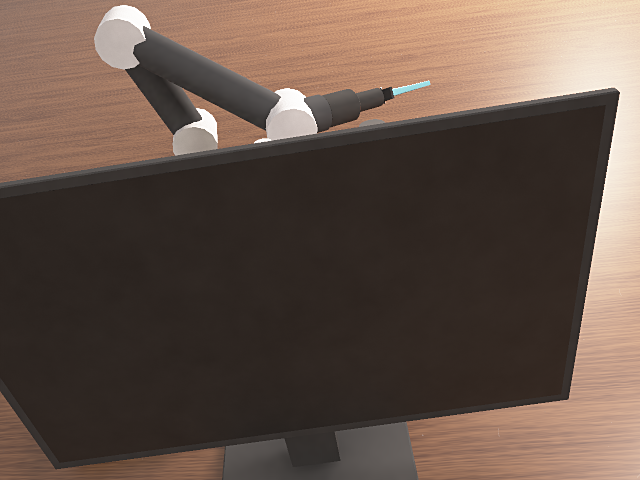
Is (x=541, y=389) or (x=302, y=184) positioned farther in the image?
(x=541, y=389)

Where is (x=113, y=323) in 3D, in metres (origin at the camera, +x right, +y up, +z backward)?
(-0.180, -0.073, -0.513)

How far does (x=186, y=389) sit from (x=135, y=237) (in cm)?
18.2

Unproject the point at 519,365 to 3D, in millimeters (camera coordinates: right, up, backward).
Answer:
(195, -123, -575)

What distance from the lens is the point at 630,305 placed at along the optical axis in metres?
0.807

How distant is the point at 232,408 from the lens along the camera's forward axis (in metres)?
0.588

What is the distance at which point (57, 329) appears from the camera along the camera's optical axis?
51.3cm

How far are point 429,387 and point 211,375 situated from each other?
215 millimetres

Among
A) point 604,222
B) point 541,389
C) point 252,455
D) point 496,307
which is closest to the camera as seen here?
point 496,307

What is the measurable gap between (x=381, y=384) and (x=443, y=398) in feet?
0.229

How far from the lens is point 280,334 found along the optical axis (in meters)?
0.532

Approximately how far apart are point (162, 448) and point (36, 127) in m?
1.325

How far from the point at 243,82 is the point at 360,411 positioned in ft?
2.115

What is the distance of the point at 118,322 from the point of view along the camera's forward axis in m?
0.512

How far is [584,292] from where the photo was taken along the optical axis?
0.523 m

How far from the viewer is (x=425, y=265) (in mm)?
494

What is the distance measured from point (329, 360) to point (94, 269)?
8.90 inches

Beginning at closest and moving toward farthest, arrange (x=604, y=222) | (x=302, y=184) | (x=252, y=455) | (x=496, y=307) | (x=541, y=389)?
(x=302, y=184) < (x=496, y=307) < (x=541, y=389) < (x=252, y=455) < (x=604, y=222)

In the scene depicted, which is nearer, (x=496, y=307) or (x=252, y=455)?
(x=496, y=307)

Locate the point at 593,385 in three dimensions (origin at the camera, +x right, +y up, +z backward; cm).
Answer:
(33.2, -17.6, -71.3)

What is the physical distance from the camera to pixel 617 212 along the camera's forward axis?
97.5 centimetres

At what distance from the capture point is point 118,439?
1.991 ft
